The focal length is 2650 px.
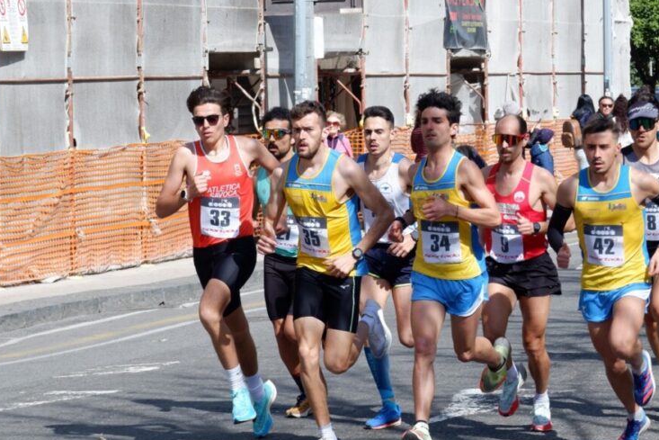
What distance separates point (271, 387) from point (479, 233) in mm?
1560

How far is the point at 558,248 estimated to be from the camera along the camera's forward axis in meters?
14.3

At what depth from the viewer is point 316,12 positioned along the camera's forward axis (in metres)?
43.4

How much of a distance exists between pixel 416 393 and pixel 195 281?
16.1 meters

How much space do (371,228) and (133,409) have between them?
320cm

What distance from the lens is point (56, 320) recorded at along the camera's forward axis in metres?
26.2

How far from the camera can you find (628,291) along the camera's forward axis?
1404 centimetres

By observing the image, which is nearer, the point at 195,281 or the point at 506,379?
the point at 506,379

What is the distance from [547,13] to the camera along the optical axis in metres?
58.7

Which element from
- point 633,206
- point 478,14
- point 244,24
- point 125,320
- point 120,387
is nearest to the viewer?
point 633,206

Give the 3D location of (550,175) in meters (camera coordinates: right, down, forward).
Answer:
(1.31, -0.26, 15.72)

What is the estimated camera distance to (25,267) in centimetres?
3007

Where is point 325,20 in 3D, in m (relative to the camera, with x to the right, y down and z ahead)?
(-0.08, -3.37, 44.80)

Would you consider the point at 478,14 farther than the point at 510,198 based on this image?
Yes

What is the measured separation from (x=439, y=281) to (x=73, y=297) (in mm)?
13594

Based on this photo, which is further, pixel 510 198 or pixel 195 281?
pixel 195 281

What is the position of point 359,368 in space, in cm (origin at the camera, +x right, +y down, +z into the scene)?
(22, 108, 1919)

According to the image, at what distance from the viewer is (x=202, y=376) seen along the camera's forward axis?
1907 centimetres

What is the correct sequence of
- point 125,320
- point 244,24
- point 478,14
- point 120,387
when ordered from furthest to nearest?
point 478,14 > point 244,24 > point 125,320 > point 120,387

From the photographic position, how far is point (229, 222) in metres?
15.2

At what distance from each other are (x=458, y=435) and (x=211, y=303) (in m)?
1.57

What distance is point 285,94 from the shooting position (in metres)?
43.2

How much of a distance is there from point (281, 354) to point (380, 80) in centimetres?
3266
